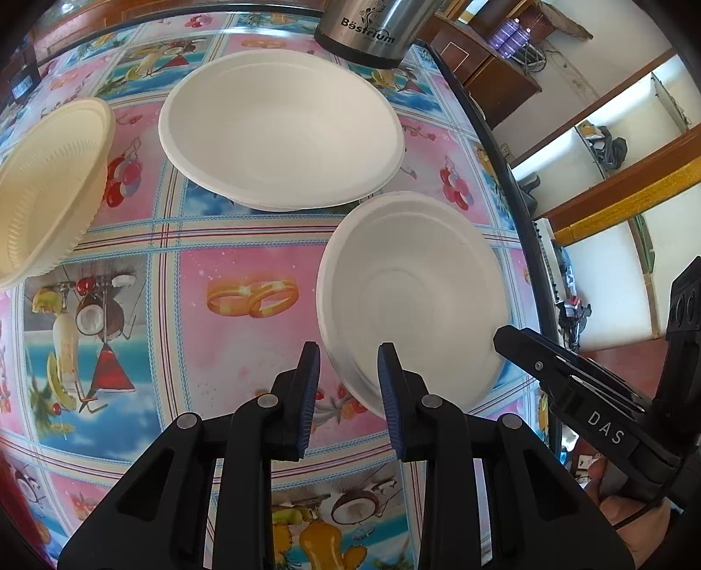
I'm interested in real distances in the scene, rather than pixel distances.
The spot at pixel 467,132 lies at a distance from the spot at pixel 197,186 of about 30.8 cm.
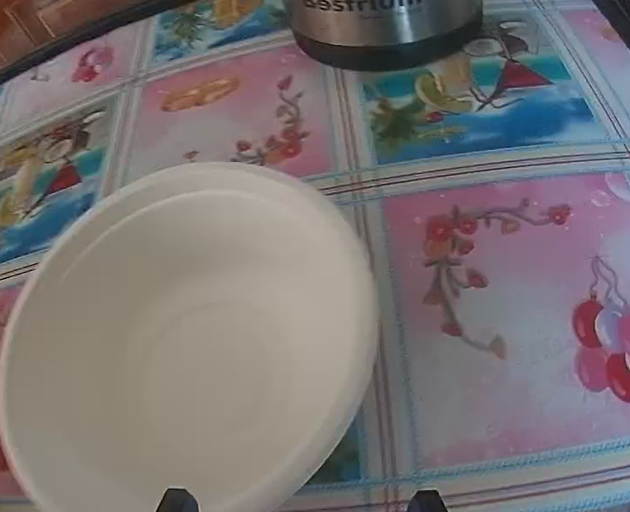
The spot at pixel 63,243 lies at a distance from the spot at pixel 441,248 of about 16.1 cm.
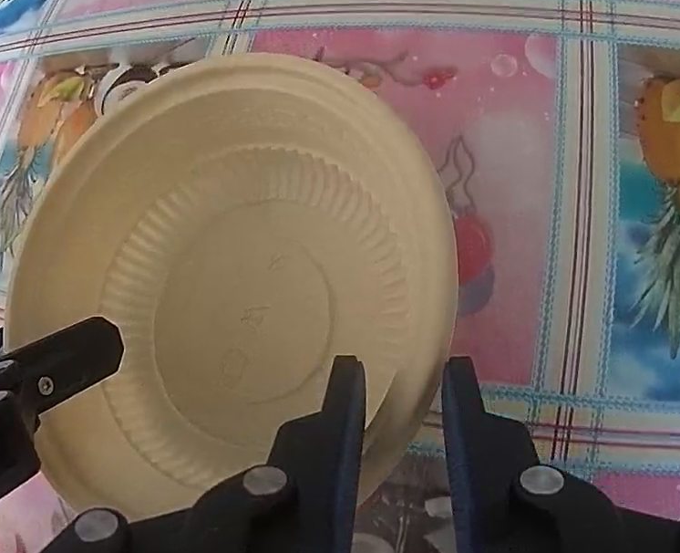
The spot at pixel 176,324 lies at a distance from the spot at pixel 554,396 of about 12.1 cm.
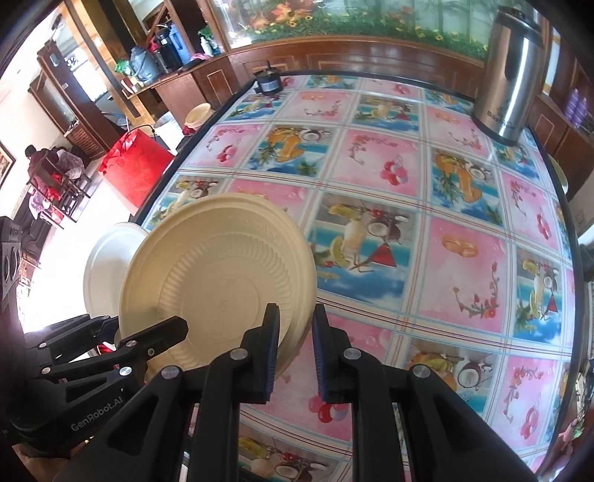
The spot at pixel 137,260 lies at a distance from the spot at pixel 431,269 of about 28.0 cm.
